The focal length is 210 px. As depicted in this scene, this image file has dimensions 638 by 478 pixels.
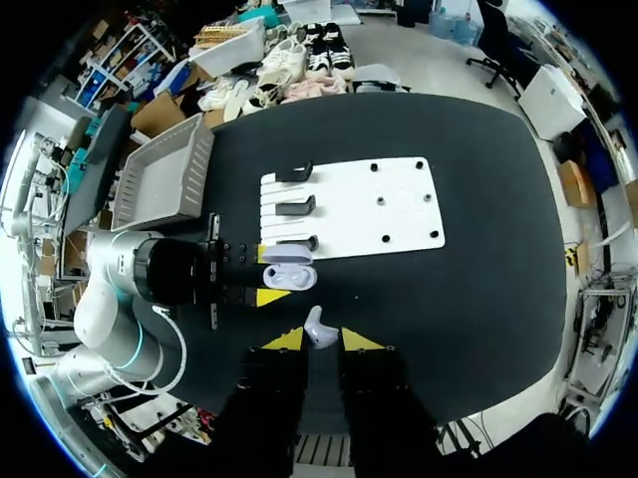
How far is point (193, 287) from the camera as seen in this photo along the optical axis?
0.664ft

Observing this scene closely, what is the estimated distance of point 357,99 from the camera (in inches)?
14.14

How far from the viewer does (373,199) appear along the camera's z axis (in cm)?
32.2

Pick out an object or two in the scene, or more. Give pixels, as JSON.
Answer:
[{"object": "earbud", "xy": [319, 327]}]

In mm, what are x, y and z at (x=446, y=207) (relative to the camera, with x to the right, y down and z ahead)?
(207, -72, 308)

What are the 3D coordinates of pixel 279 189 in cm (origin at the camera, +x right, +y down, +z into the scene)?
(-7.6, -10.5, 34.9)

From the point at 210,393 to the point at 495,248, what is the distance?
651mm

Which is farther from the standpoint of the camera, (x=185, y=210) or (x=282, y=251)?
(x=185, y=210)

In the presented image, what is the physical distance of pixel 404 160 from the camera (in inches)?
12.57

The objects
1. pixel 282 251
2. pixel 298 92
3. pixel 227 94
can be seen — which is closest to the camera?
pixel 282 251

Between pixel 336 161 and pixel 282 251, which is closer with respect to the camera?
pixel 282 251

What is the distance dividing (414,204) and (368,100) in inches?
10.00

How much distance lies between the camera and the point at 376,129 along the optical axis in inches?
13.52

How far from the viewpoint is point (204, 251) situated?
0.209 m

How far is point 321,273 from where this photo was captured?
0.331 meters

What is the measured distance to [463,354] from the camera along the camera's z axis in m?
0.276

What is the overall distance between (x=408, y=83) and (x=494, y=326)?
1.717m

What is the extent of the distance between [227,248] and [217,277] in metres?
0.035
